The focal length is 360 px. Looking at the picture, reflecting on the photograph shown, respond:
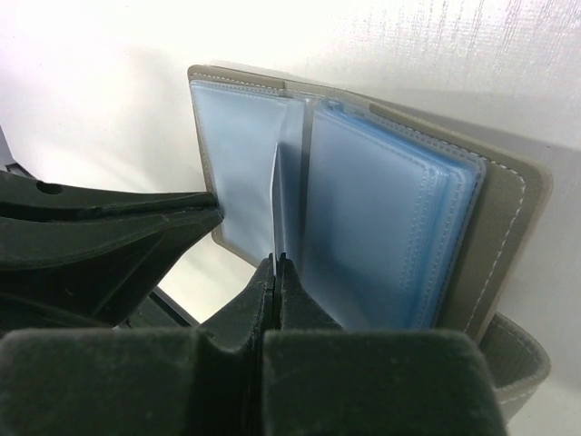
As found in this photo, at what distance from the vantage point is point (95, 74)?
0.847 ft

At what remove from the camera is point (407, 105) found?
0.380ft

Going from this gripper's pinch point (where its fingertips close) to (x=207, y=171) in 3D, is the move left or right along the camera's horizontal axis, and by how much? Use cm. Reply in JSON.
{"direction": "left", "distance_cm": 4.0}

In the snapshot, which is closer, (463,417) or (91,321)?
(463,417)

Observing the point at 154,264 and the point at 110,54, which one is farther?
the point at 110,54

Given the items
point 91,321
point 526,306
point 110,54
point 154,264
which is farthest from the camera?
point 110,54

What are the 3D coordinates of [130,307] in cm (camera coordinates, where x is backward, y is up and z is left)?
(-18.4, -4.5, 8.4)

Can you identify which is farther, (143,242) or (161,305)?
(161,305)

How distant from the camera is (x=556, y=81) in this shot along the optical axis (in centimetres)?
8.8

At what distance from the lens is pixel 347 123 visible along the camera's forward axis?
0.374 feet

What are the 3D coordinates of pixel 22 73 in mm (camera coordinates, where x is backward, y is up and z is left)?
(-373, 155, 287)

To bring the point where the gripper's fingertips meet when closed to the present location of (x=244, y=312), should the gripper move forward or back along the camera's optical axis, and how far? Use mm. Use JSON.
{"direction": "back", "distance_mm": 59}

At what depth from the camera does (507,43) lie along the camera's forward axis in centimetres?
9.2

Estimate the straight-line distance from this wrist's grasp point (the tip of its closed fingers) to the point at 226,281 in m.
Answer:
0.101

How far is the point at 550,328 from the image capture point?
0.365 ft

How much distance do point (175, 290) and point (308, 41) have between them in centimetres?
24.2

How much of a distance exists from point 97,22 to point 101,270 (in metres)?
0.170

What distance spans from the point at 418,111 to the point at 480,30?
1.06 inches

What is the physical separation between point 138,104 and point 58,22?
0.372ft

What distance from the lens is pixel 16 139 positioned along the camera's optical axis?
499mm

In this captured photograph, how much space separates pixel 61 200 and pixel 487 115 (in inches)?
6.18

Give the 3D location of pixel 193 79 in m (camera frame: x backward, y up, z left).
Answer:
(-0.173, 0.068, 0.048)

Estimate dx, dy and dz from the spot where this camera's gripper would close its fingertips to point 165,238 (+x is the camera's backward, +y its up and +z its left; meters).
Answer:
(-0.029, 0.010, 0.058)

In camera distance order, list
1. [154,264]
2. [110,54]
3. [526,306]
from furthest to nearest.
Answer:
[110,54] → [154,264] → [526,306]

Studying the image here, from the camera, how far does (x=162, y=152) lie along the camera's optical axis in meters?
0.233

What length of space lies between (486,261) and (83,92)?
0.312m

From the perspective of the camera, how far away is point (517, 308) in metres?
0.116
